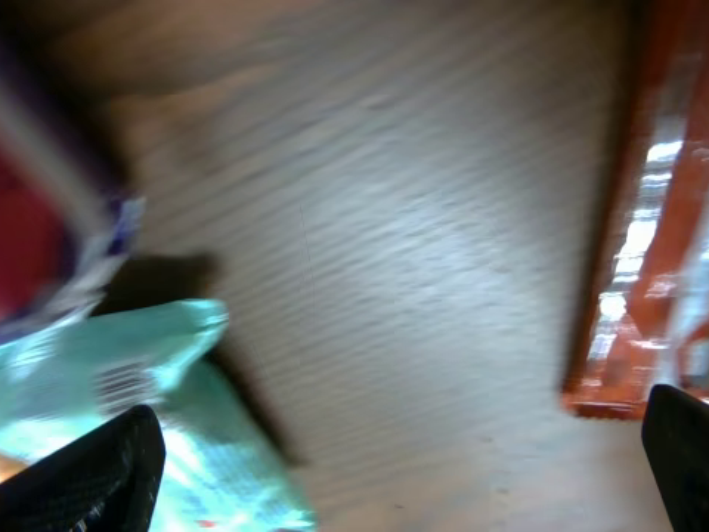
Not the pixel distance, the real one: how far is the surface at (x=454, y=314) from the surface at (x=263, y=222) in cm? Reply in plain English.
The distance is about 6.7 cm.

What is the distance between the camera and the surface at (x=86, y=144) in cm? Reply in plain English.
The surface at (x=86, y=144) sits about 12.3 cm away.

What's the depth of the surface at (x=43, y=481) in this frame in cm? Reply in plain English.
It's roughly 7.2 cm from the lens.

